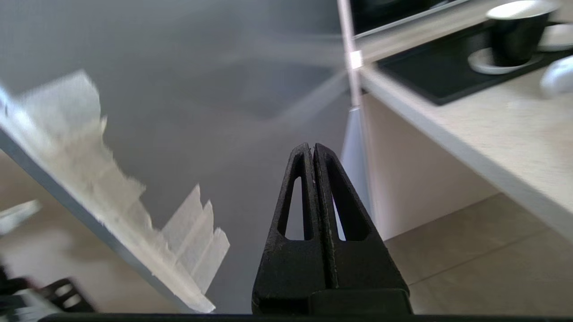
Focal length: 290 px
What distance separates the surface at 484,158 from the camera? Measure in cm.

Around 39.1 centimeters.

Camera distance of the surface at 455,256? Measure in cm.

Depth: 113.5 centimeters.

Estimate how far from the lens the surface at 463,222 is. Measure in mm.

Close to 1228 millimeters.

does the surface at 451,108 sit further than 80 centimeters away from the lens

No

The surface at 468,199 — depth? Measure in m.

Roughly 1.190 meters from the viewpoint.

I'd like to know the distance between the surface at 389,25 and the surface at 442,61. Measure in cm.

25.8 centimeters

